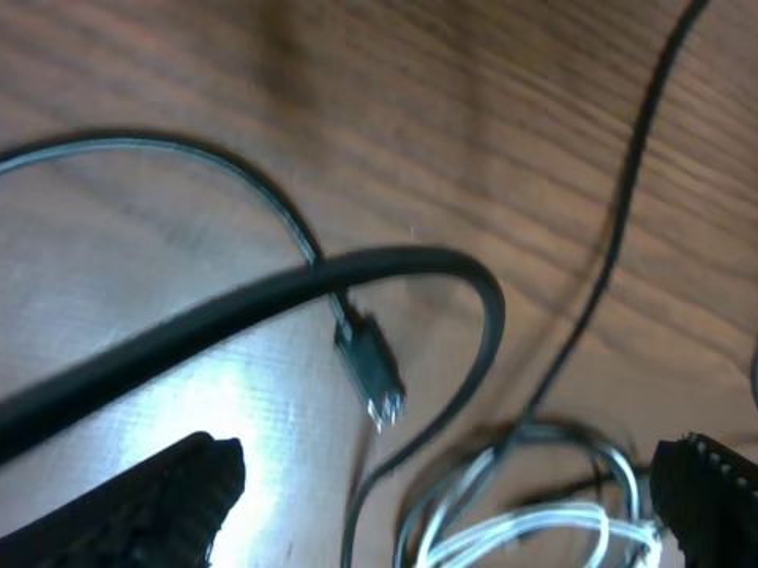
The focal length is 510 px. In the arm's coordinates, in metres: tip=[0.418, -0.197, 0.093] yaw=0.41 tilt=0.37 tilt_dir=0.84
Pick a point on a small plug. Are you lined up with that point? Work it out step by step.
Small plug: at (360, 341)
Going straight down, the gripper lands at: (356, 298)
Gap right in the image: about 0.001 m
Gap up in the image: about -0.016 m
Image right, in the arm's axes = (cos(yaw), sin(yaw)) = (cos(0.41), sin(0.41)) = (0.917, 0.399)
Image up, in the arm's axes = (-sin(yaw), cos(yaw)) = (-0.399, 0.917)
Move = gap right * image right + gap up * image up = 0.001 * (0.917, 0.399) + (-0.016) * (-0.399, 0.917) = (0.007, -0.014) m
New position = tip + move = (0.418, -0.197) + (0.007, -0.014) = (0.425, -0.211) m
Length of the move = sqrt(0.007^2 + (-0.014)^2) = 0.016 m
Lined up (within 0.02 m)? 0.016 < 0.02, so yes
